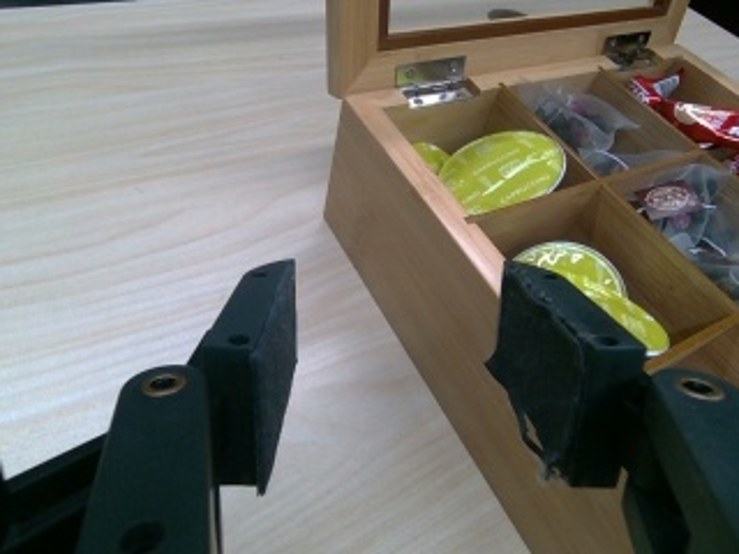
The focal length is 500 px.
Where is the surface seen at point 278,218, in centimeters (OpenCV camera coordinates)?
(-4.8, -3.1, 26.2)

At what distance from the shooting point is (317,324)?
0.747 feet

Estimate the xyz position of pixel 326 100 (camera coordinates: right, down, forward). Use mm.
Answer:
(-29, -118, 334)

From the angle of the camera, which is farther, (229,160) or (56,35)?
(56,35)

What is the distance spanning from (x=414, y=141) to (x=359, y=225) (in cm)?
4.6

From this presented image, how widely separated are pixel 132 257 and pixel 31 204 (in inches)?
2.41

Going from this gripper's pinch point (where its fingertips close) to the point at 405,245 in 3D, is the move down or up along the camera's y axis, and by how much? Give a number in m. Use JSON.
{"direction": "up", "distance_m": 0.020}

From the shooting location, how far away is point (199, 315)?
22.0 cm

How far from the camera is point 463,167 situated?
22.2 cm

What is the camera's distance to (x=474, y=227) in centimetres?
17.6

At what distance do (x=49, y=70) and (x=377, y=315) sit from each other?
259mm

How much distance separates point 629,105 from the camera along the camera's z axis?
256 millimetres

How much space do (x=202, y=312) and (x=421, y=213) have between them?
107 mm

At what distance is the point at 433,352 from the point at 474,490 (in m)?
0.055

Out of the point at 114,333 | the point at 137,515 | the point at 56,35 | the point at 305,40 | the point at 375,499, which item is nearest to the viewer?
the point at 137,515

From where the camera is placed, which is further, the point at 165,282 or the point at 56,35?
the point at 56,35

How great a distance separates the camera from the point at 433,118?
9.04 inches

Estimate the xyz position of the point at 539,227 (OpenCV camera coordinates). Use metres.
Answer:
(0.067, -0.020, 0.201)

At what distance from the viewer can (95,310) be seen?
0.696 feet

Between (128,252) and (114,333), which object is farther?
(128,252)

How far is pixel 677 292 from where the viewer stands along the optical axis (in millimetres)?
188

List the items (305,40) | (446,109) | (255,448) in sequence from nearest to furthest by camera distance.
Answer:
(255,448)
(446,109)
(305,40)

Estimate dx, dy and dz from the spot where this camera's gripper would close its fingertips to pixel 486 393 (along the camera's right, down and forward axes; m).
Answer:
(0.035, 0.034, 0.067)

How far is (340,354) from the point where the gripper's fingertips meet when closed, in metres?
0.112

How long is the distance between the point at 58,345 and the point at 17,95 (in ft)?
0.583

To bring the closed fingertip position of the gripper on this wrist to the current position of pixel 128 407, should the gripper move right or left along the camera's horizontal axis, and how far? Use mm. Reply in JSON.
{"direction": "left", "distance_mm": 38}

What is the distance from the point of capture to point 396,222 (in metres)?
0.203
